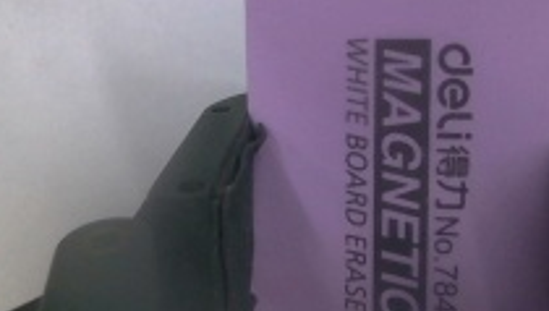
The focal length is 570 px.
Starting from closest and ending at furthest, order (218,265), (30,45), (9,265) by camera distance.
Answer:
(218,265)
(9,265)
(30,45)

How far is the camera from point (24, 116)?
17.2 cm

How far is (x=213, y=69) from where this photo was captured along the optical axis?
0.185m

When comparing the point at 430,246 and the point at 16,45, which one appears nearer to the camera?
the point at 430,246

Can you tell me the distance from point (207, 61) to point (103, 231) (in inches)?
4.68

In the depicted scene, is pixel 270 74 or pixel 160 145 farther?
pixel 160 145

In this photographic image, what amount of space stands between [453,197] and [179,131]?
0.109 m

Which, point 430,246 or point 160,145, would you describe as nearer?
point 430,246

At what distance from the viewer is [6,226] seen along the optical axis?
162 mm

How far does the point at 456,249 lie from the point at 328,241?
2.0 cm

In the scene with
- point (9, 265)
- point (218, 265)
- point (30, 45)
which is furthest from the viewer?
point (30, 45)

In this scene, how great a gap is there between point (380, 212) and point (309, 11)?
0.033 m

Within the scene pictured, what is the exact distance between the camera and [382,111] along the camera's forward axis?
8.6 centimetres

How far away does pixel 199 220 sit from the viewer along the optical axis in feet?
0.242

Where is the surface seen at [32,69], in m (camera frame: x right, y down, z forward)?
(-0.071, -0.026, 0.177)

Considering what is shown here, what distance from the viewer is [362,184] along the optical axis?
0.288 feet

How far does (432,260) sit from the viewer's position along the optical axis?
0.086 m

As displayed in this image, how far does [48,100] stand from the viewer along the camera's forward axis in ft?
0.573

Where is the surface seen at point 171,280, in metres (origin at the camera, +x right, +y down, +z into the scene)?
(-0.013, 0.016, 0.077)

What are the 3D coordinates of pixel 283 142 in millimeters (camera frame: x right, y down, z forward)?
(2, -2, 91)

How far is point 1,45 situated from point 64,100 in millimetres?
26

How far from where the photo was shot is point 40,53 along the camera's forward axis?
179 millimetres
